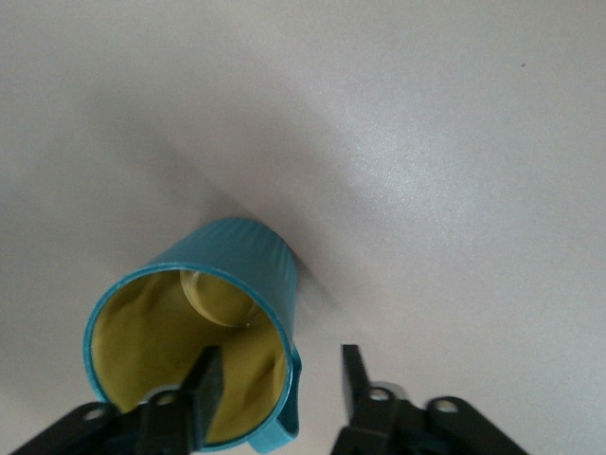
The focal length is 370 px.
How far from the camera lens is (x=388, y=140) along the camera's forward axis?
208mm

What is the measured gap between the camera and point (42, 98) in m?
0.207

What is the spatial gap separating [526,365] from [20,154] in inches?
13.44

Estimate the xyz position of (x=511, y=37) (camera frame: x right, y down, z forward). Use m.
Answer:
(0.110, -0.102, 0.194)

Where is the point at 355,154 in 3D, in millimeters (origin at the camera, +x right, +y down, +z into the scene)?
(29, -43, 210)

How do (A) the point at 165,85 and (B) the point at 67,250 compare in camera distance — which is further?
(B) the point at 67,250

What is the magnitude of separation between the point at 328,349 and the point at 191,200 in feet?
0.419

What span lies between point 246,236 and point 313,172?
2.22 inches

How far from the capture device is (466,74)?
0.651ft

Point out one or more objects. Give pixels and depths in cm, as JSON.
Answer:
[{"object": "cup", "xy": [204, 323], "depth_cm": 22.3}]

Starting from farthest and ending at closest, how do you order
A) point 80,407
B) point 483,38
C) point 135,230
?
point 135,230, point 483,38, point 80,407

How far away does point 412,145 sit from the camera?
208mm

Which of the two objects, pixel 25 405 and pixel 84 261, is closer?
pixel 84 261

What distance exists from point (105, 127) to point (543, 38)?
0.247m

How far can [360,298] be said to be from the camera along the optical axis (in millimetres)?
230

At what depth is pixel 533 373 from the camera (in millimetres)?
238

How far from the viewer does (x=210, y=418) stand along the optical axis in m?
0.139

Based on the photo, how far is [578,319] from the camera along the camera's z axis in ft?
0.750
